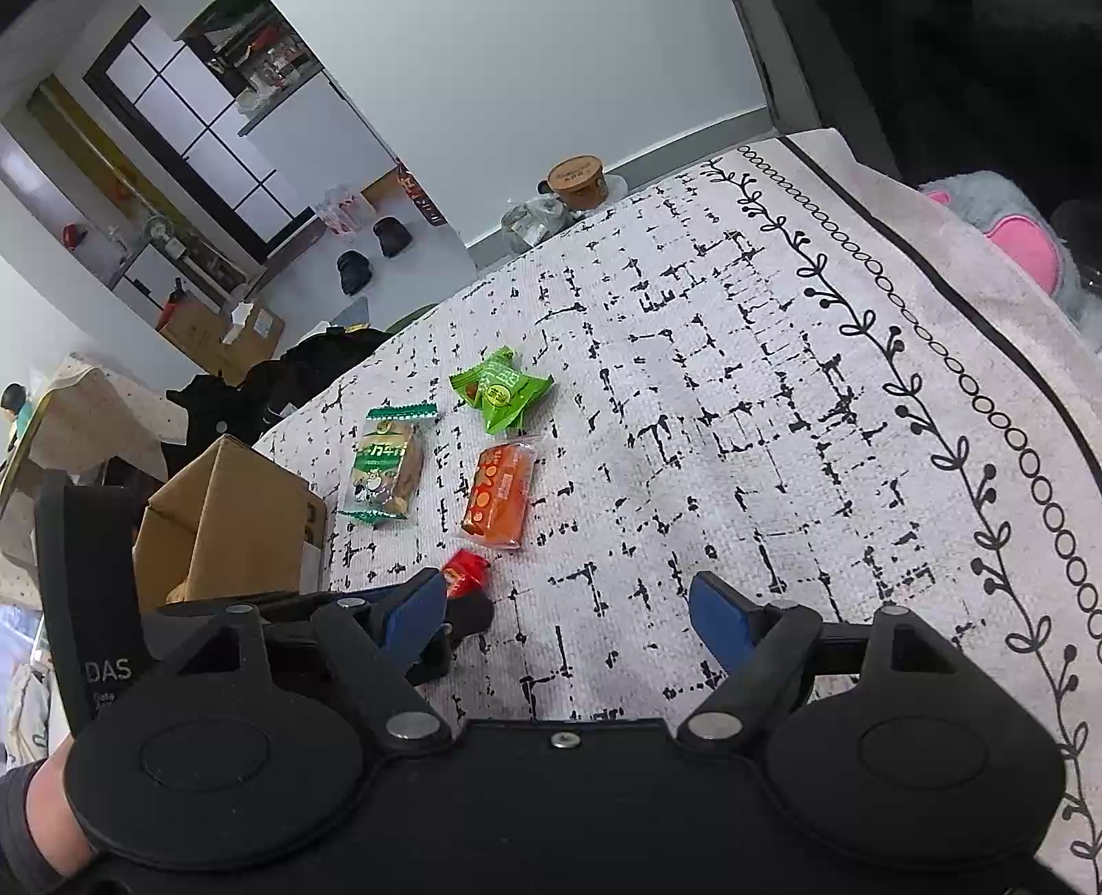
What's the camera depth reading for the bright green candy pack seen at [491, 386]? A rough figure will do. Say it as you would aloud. Twenty-eight centimetres
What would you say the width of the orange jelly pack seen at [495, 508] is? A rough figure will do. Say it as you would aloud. Three centimetres
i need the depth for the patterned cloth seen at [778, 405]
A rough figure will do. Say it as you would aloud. Twenty-two centimetres
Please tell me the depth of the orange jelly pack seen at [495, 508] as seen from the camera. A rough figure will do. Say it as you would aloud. Twenty-four centimetres
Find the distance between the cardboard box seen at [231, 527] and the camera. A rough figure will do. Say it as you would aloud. Twenty-six centimetres
